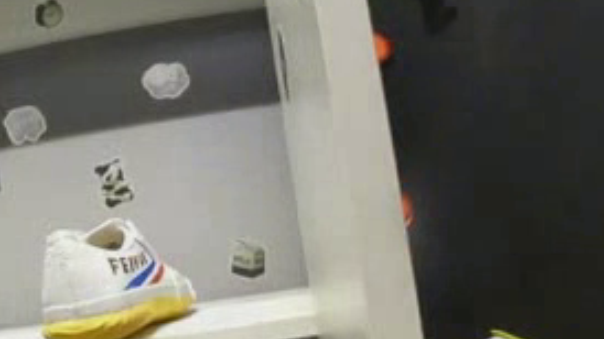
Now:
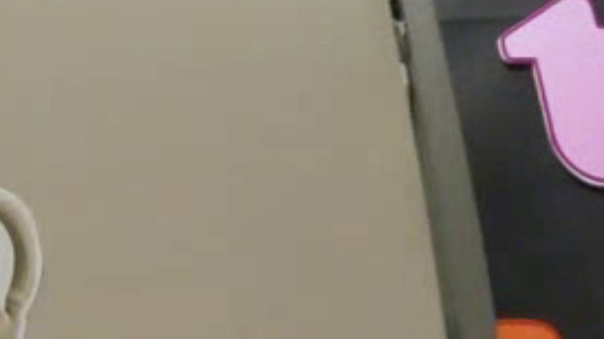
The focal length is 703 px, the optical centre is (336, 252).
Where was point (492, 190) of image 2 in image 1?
out of view
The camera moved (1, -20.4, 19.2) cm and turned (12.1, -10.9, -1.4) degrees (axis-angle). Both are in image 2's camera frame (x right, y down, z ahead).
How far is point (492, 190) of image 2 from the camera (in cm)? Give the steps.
In image 1: out of view, so can't triangulate
Depth by eye ≈ 77.4 cm
